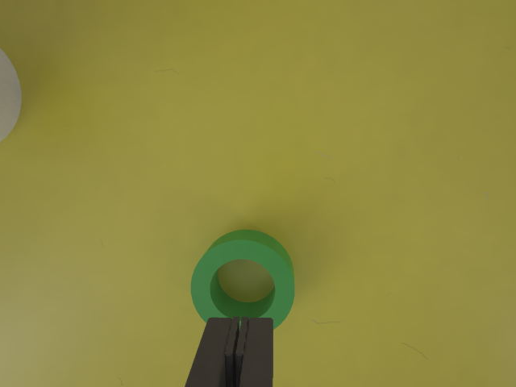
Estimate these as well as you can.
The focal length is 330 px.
How far apart are the fingertips and the roll of tape @ [247, 248]?
Answer: 6 centimetres
Find the gripper displacement, left-right and up-down in the camera view, that aligns it with pixel [312, 85].
Answer: 3 centimetres to the right, 9 centimetres up
remaining gripper advance to pixel [42, 280]?
Answer: 8 centimetres
How far does pixel [42, 280] sit to either side of the jaws?
Answer: 12 centimetres to the left
Measured only along the gripper's pointing direction, how far away from the fingertips is pixel [312, 85]?
Answer: 8 centimetres
